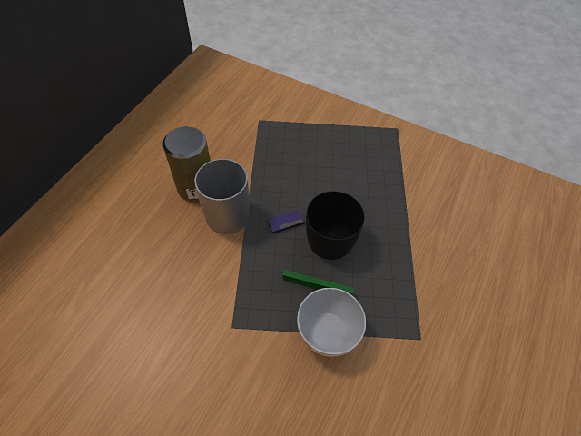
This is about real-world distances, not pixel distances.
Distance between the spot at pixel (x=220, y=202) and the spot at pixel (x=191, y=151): 0.092 m
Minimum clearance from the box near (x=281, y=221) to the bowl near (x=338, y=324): 0.140 m
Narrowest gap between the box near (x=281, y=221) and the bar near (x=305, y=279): 0.076 m
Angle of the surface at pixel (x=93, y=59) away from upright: 0°
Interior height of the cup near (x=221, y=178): 0.096 m
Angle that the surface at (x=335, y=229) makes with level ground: 0°
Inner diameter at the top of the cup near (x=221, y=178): 0.075 m
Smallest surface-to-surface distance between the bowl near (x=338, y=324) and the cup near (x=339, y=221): 0.064 m
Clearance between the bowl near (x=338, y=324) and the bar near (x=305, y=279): 0.019 m
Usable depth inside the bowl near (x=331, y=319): 0.046 m
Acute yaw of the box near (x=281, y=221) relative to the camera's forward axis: 66°
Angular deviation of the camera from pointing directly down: 33°
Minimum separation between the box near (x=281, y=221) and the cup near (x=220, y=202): 0.031 m
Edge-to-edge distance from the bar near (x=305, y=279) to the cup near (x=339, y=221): 0.041 m
